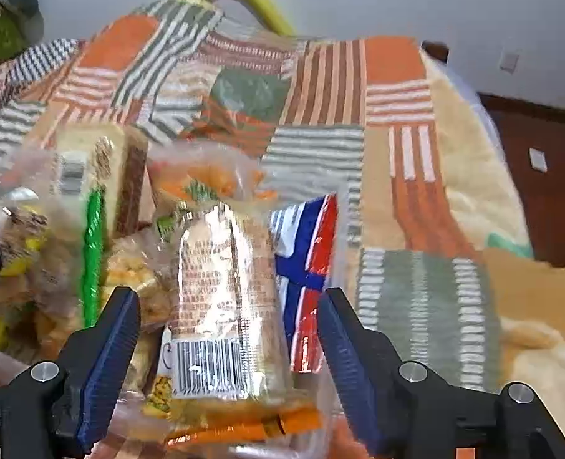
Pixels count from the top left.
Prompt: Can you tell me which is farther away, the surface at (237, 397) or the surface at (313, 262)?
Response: The surface at (313, 262)

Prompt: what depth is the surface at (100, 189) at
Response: Approximately 19.7 cm

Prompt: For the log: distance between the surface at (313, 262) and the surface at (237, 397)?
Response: Approximately 9.4 cm

